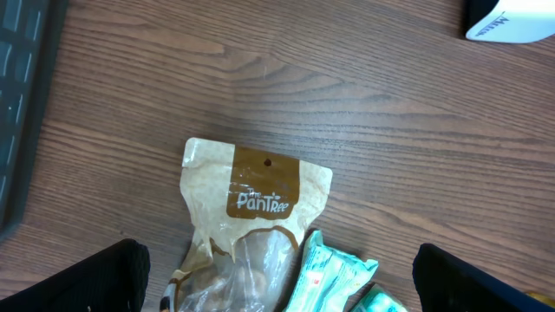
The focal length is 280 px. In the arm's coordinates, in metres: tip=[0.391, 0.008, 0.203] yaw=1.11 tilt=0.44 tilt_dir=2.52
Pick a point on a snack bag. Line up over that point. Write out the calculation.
Snack bag: at (255, 191)
Going straight down, the gripper lands at: (264, 191)
Error right in the image ~ -0.008 m
Error up in the image ~ 0.000 m
Image right, in the arm's axes = (cos(yaw), sin(yaw)) = (cos(1.11), sin(1.11)) = (0.445, 0.896)
Image up, in the arm's axes = (-sin(yaw), cos(yaw)) = (-0.896, 0.445)
Move = error right * image right + error up * image up = -0.008 * (0.445, 0.896) + 0.000 * (-0.896, 0.445) = (-0.004, -0.007) m
New position = tip + move = (0.391, 0.008) + (-0.004, -0.007) = (0.387, 0.001) m
Distance to move = sqrt((-0.004)**2 + (-0.007)**2) = 0.008 m
Lined up before moving (within 0.02 m)? 0.008 < 0.02, so yes
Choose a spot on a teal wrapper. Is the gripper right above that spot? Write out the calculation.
Teal wrapper: at (336, 273)
Going straight down, the gripper lands at: (264, 191)
Error right in the image ~ 0.072 m
Error up in the image ~ -0.084 m
Image right, in the arm's axes = (cos(yaw), sin(yaw)) = (cos(1.11), sin(1.11)) = (0.445, 0.896)
Image up, in the arm's axes = (-sin(yaw), cos(yaw)) = (-0.896, 0.445)
Move = error right * image right + error up * image up = 0.072 * (0.445, 0.896) + (-0.084) * (-0.896, 0.445) = (0.107, 0.027) m
New position = tip + move = (0.391, 0.008) + (0.107, 0.027) = (0.498, 0.035) m
Distance to move = sqrt(0.107**2 + 0.027**2) = 0.110 m
Lined up (within 0.02 m)? 0.110 >= 0.02, so no
